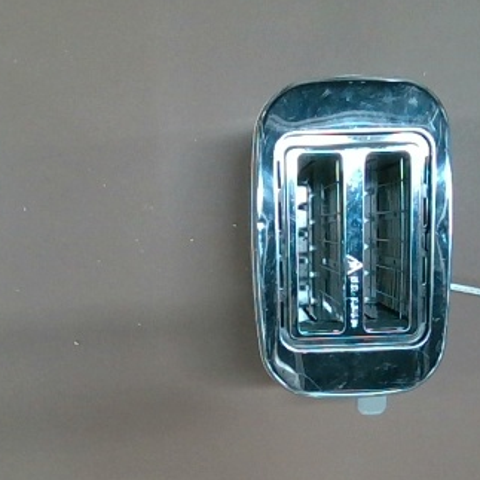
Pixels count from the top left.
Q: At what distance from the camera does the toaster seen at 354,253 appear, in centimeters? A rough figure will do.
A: 45
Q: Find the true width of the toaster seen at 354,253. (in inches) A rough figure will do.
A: 6
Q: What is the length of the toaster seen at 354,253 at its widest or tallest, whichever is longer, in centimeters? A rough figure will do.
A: 25
